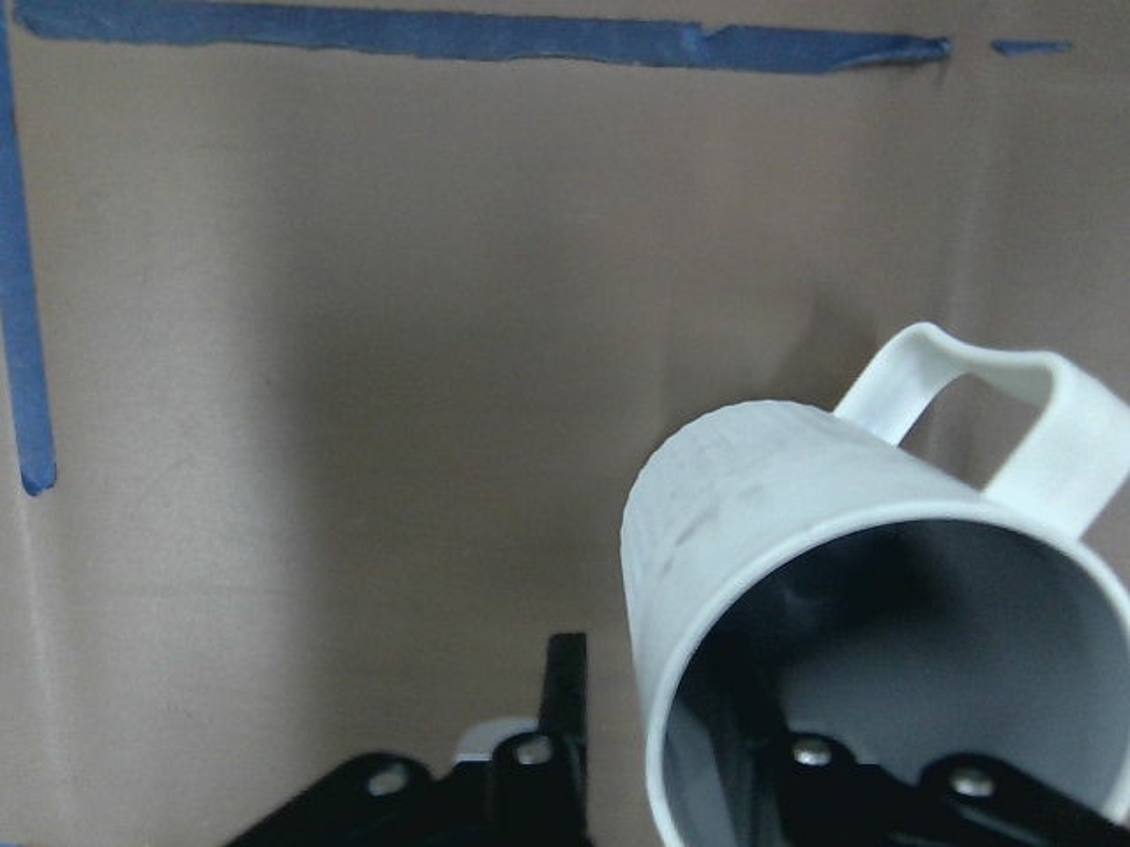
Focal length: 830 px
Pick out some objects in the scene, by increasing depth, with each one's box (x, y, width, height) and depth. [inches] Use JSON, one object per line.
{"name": "blue tape strip", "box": [16, 0, 934, 74], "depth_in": 7.8}
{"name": "blue tape strip", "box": [991, 39, 83, 19], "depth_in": 8.0}
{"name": "blue tape strip", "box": [0, 0, 56, 496], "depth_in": 8.4}

